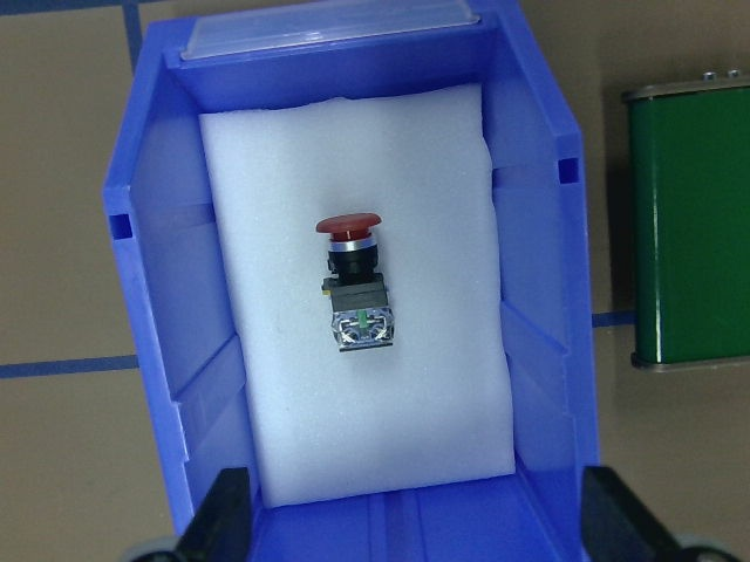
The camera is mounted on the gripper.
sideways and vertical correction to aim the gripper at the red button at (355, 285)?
Go 26 mm left and 39 mm up.
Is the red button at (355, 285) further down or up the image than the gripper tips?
The red button at (355, 285) is further up in the image.
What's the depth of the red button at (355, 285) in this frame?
The red button at (355, 285) sits about 311 mm away.
